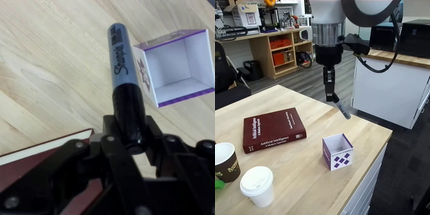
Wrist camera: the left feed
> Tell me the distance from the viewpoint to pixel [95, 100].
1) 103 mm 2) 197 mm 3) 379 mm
3
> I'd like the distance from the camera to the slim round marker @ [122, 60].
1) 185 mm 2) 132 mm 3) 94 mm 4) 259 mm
1
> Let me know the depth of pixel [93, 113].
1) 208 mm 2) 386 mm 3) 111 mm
2
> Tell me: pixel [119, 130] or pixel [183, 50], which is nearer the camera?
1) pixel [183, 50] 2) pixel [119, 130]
2
